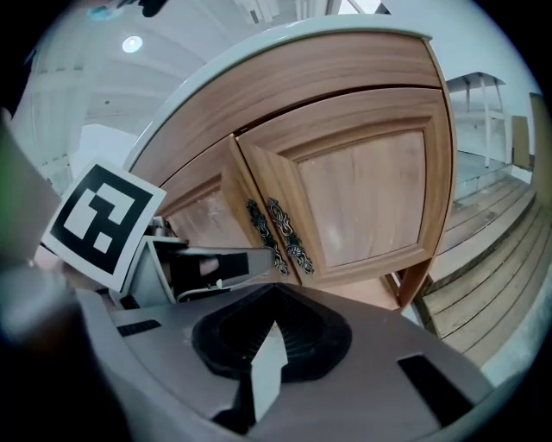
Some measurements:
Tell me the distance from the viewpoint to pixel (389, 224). Approximately 14.9 centimetres
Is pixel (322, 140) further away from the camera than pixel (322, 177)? No
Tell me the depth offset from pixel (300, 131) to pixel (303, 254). Approximately 7.1 centimetres
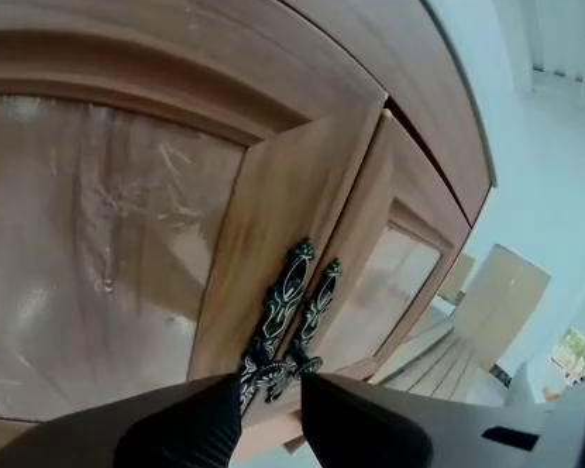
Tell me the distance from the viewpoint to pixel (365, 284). Approximately 16.5 centimetres
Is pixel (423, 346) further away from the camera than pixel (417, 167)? Yes
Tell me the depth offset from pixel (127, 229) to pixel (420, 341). Approximately 84.8 centimetres
